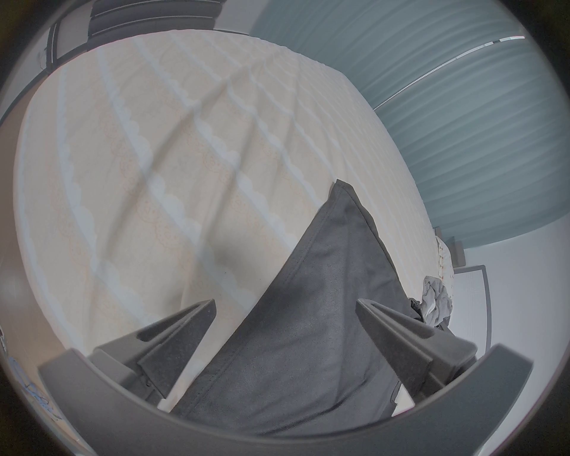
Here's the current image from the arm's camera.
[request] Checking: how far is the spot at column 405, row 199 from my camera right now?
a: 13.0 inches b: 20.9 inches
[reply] b
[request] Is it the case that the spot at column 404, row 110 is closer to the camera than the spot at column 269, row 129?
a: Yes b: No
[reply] b
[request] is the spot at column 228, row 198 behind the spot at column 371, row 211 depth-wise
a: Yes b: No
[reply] b
